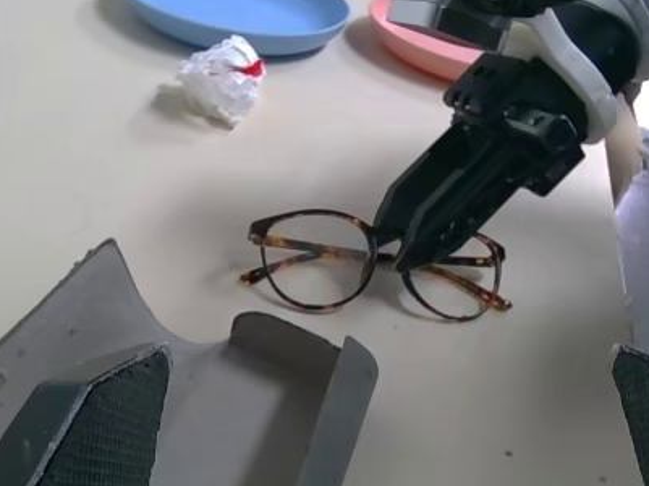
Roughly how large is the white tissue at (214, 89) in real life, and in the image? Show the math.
True span ~ 5.3 cm
Edges: (188, 102), (262, 66)
Span in pixels = sqrt((262 - 188)**2 + (102 - 66)**2) = 82 px
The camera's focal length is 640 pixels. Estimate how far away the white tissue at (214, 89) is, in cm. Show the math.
Depth = focal length * true span / span in pixels = 640 * 5.3 / 82 = 41.4 cm
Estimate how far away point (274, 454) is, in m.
0.221
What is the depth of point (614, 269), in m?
0.346
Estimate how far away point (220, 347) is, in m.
0.254
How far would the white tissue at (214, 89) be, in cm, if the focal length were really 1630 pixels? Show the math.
Depth = focal length * true span / span in pixels = 1630 * 5.3 / 82 = 105.4 cm
